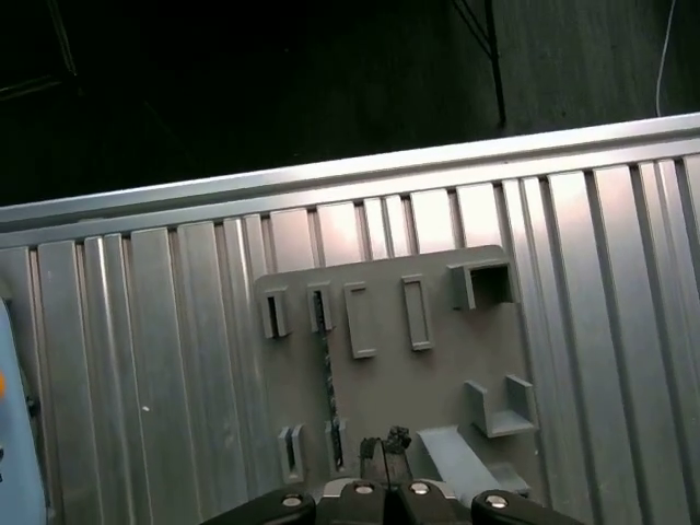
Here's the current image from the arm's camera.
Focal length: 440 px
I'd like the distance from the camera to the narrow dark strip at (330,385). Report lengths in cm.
I'd say 34.7 cm.
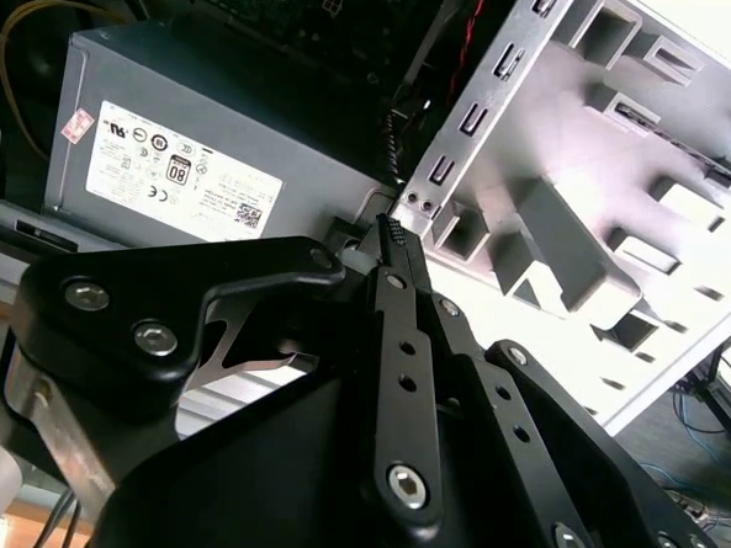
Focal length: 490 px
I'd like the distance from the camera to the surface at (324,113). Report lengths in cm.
I'd say 25.2 cm.
